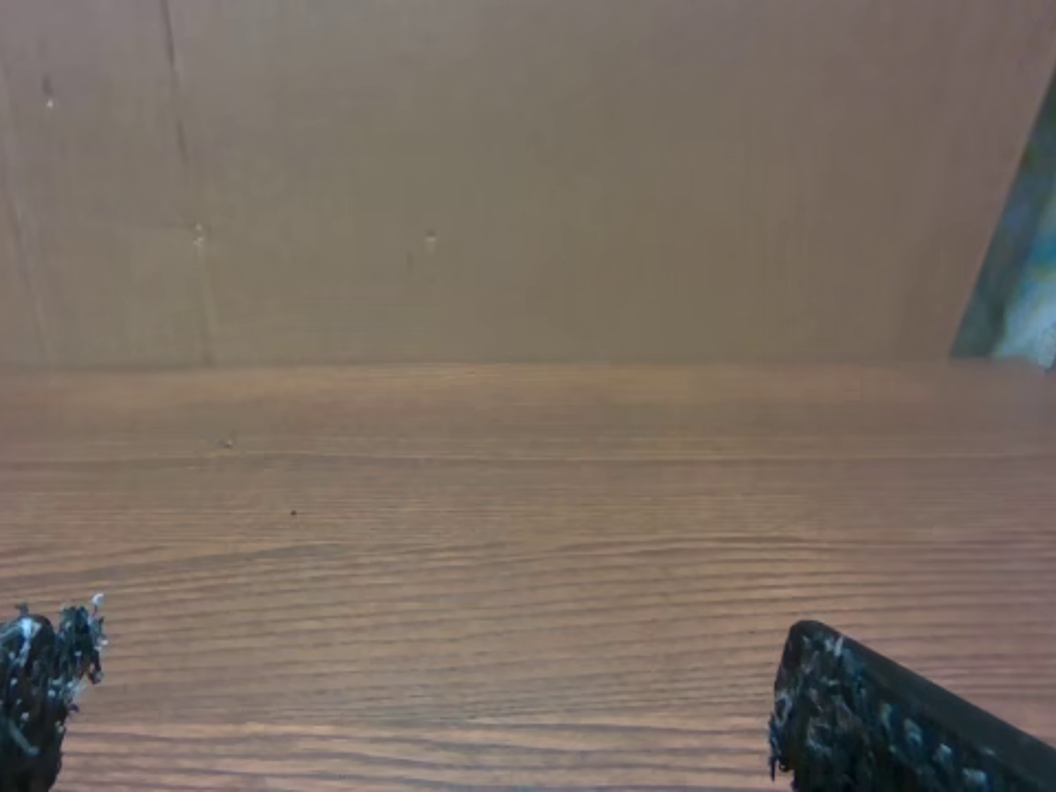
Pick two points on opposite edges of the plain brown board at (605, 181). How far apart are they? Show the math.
Actual size ≈ 66.8 cm
Opposite edges: (192, 181), (1008, 181)
Apparent size = 1008 - 192 = 816 px
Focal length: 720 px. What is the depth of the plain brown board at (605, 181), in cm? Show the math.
Distance = focal length × actual size / apparent size = 720 × 66.8 / 816 = 58.9 cm
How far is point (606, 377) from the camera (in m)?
0.612
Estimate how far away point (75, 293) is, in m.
0.612
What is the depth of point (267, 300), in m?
0.617
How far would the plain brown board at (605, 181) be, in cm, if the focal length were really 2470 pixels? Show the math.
Distance = focal length × actual size / apparent size = 2470 × 66.8 / 816 = 202.2 cm
